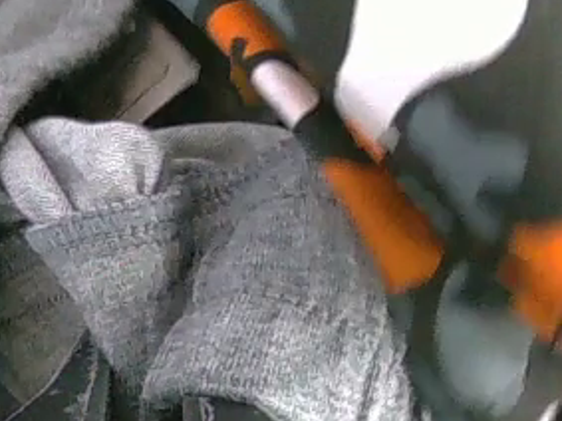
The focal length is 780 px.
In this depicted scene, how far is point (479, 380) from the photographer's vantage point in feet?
0.383

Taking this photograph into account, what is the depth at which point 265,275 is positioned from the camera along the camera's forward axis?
0.406 ft

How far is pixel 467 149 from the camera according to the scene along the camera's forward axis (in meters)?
0.110

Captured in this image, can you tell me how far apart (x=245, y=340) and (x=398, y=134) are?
0.036 meters

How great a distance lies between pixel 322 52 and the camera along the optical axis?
0.117 meters

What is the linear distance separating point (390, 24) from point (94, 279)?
60 millimetres

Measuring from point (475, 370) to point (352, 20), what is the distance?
0.053m

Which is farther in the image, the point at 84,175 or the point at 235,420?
the point at 84,175

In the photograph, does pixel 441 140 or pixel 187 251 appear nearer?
pixel 441 140

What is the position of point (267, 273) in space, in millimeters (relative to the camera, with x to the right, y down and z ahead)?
(-2, 10, 124)

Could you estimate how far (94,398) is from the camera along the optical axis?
4.06 inches

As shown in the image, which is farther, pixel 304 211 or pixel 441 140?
pixel 304 211

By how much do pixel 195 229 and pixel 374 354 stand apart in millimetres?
37

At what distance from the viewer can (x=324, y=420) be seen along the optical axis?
0.368 feet

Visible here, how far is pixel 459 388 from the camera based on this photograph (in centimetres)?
11.8

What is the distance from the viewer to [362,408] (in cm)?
11.7

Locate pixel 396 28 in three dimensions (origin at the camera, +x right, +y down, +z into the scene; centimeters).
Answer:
(1.5, -2.5, 11.2)

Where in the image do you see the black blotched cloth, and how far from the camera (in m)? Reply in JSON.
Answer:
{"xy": [469, 10], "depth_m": 0.110}
